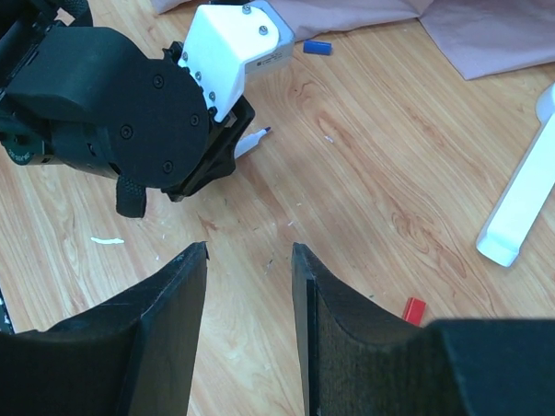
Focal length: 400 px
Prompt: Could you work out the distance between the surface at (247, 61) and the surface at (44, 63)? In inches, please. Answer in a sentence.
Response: The distance from the surface at (247, 61) to the surface at (44, 63) is 4.2 in.

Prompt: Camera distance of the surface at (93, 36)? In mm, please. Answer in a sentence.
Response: From the viewpoint of this photo, the surface at (93, 36) is 154 mm away.

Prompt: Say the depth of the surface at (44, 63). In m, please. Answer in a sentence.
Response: The surface at (44, 63) has a depth from the camera of 0.165 m.

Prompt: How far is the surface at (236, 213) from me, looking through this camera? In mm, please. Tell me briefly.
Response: The surface at (236, 213) is at a depth of 383 mm.

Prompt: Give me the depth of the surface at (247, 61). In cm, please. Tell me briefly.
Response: The depth of the surface at (247, 61) is 22.7 cm.

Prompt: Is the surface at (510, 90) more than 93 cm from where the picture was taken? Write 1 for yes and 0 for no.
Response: 0

